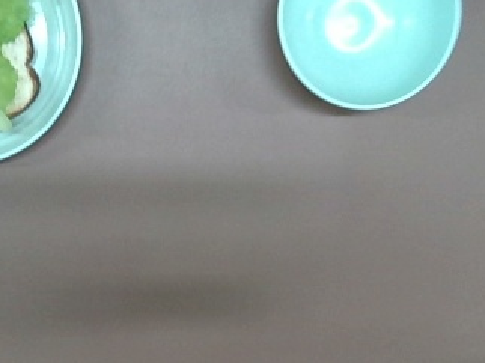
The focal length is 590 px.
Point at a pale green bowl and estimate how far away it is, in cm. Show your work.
Pixel: (371, 2)
Edges: (277, 12), (461, 12)
Size in pixels = 461 - 277 = 184 px
Actual size ~ 13.6 cm
Depth = focal length * actual size / size in pixels = 590 * 13.6 / 184 = 43.6 cm
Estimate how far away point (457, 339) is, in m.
0.552
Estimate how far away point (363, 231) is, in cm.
51.9
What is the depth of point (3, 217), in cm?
49.5
